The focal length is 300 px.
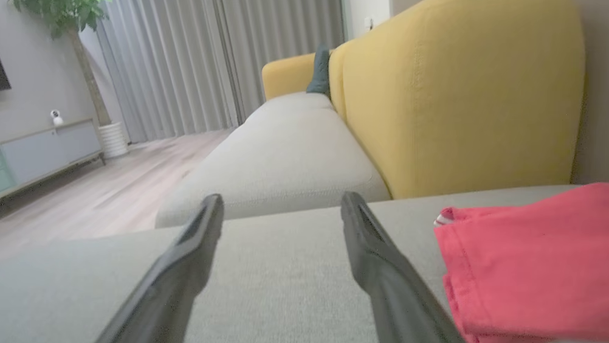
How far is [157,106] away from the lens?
12.568 ft

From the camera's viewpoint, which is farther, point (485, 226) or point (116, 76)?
point (116, 76)

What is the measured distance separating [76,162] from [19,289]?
2.782 meters

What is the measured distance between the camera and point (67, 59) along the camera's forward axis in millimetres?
2946

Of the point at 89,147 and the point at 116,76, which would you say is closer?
the point at 89,147

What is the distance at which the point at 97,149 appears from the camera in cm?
285.8

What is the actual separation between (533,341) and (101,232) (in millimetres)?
1682

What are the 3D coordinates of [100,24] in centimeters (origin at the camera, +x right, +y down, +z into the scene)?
(-253.9, -184.7, 351.0)

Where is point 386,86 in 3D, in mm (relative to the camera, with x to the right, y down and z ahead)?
(170, -176, 642)

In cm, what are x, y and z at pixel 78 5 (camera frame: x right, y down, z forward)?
(-221.1, -163.6, 271.8)

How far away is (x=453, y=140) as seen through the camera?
0.549 m

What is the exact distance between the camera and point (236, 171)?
2.512ft

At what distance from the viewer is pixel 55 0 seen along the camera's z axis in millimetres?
2591

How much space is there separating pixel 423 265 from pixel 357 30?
9.464 feet

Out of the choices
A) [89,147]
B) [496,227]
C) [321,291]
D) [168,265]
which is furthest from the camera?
[89,147]

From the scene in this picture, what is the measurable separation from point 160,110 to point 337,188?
12.659 feet

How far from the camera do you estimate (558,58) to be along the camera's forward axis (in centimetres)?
50.1

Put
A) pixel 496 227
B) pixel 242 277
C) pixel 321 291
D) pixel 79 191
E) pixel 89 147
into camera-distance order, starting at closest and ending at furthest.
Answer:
pixel 496 227 → pixel 321 291 → pixel 242 277 → pixel 79 191 → pixel 89 147

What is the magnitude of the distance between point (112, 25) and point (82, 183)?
2303mm

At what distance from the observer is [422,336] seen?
0.064 meters

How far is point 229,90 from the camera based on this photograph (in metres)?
3.754

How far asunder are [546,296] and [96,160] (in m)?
3.903

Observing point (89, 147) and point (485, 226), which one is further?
point (89, 147)
